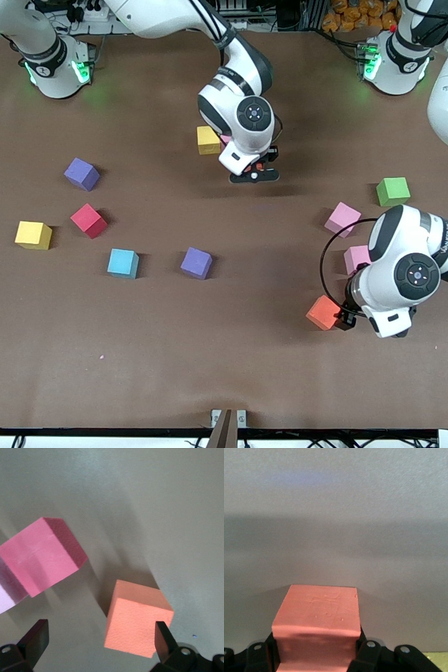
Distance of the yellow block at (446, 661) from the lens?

approximately 188 mm

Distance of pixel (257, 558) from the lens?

approximately 164 mm

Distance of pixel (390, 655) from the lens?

approximately 110 mm

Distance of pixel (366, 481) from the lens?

approximately 143 mm

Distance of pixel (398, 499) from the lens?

approximately 147 mm

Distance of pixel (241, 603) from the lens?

approximately 181 mm

